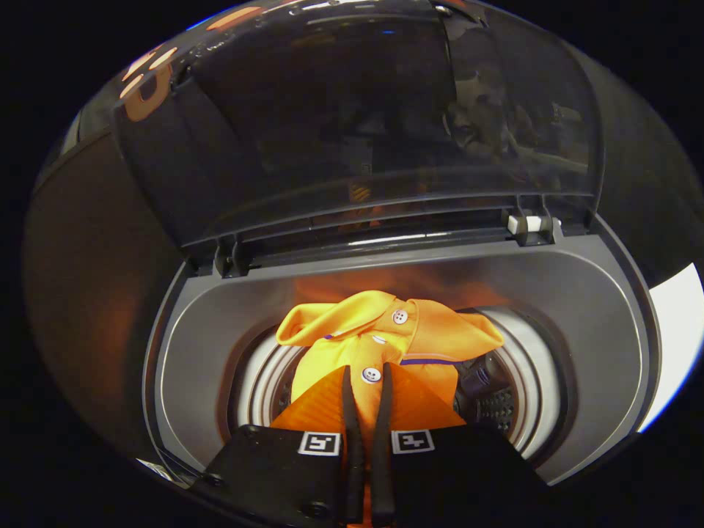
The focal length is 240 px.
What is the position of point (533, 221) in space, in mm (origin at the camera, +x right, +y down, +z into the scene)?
(155, -43, 156)

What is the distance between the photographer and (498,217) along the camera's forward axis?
0.18 meters

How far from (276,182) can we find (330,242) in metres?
0.08

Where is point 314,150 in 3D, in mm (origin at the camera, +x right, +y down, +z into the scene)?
(-31, -104, 168)

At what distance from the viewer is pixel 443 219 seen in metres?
0.19

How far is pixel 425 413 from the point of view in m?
0.08

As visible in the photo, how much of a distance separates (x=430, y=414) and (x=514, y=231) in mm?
175

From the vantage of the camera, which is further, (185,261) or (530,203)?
(185,261)

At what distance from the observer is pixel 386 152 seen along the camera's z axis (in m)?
0.16

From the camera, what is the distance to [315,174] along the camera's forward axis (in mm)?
181

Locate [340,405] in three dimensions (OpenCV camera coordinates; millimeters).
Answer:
(-7, 75, 91)

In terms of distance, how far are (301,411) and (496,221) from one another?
0.22 meters

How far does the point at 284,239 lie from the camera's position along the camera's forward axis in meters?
0.22

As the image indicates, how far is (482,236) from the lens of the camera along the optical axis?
181mm

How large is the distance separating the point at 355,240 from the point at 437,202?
0.08 metres

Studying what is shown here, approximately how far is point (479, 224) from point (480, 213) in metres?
0.01

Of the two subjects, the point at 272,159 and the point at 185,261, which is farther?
the point at 185,261

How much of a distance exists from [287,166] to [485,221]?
7.14 inches

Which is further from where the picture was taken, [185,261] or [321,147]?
[185,261]

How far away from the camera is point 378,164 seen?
0.560 feet

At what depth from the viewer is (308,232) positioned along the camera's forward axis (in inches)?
8.45
